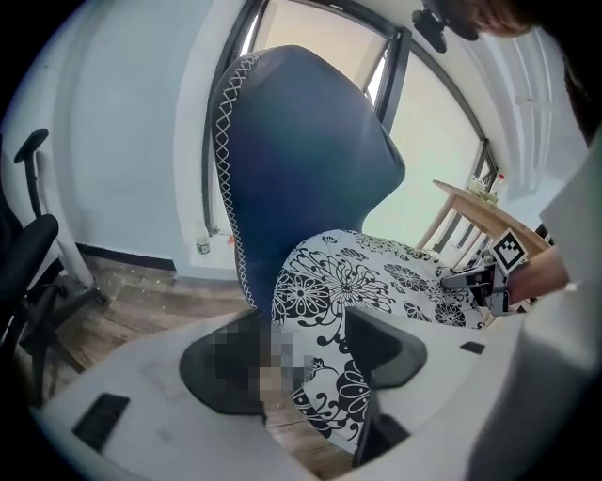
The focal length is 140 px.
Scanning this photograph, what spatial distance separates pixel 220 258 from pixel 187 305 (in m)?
0.28

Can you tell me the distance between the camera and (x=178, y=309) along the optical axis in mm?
470

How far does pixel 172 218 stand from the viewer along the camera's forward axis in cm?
47.1

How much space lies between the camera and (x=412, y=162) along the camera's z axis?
0.82m

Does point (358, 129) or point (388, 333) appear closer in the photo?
point (388, 333)

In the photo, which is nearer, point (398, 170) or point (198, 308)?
point (398, 170)

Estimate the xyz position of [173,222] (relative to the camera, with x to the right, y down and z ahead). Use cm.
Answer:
(-54.5, -7.3, 48.0)

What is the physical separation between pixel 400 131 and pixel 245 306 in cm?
136.7

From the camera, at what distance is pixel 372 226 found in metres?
1.05

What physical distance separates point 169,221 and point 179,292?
339 millimetres

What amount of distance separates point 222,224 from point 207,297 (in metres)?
0.46

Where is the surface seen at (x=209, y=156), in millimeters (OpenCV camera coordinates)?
(-463, -416, 577)

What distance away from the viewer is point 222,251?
0.71m

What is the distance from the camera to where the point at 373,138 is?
0.27 meters

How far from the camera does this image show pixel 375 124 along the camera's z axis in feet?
0.88

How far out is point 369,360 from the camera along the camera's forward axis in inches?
2.36

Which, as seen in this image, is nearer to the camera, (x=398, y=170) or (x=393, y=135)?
(x=398, y=170)
